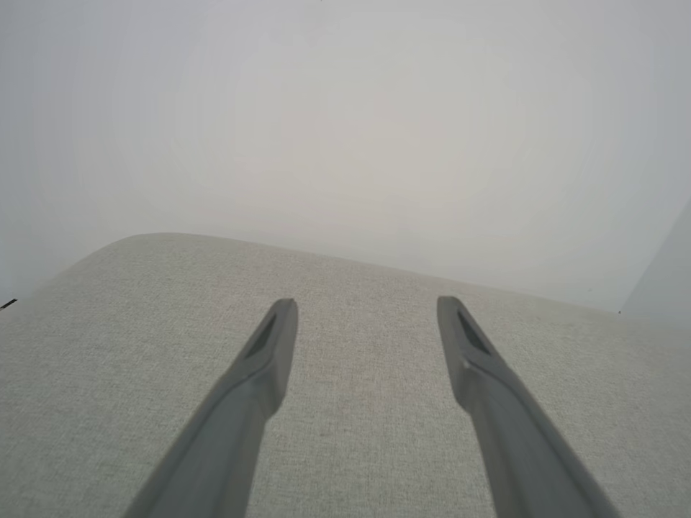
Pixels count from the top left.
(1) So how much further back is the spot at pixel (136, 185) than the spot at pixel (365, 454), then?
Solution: Close to 33.1 centimetres.
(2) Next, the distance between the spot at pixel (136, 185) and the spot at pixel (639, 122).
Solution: They're about 75.5 centimetres apart.
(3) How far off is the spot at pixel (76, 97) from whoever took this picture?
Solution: That's 50.7 centimetres.
